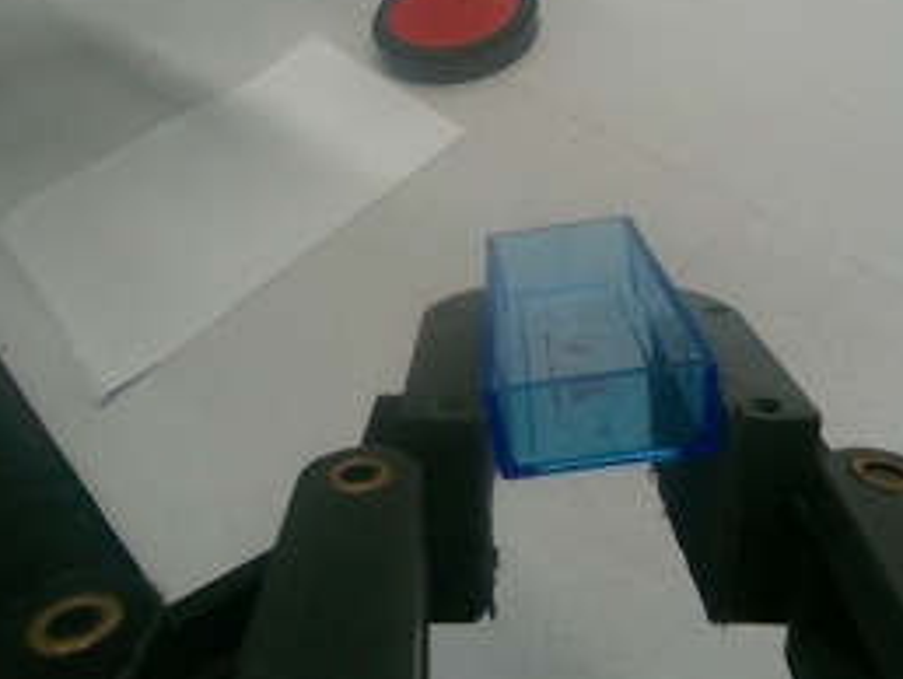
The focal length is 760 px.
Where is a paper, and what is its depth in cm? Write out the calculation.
Position in the image: (148, 243)
Edges: (51, 310), (386, 81)
Span in pixels = sqrt((386 - 51)^2 + (310 - 81)^2) = 406 px
Real span ≈ 15.0 cm
Distance from the camera = focal length * real span / span in pixels = 760 * 15.0 / 406 = 28.1 cm
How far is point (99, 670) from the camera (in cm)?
5.2
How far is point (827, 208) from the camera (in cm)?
23.7
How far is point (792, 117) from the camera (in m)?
0.264
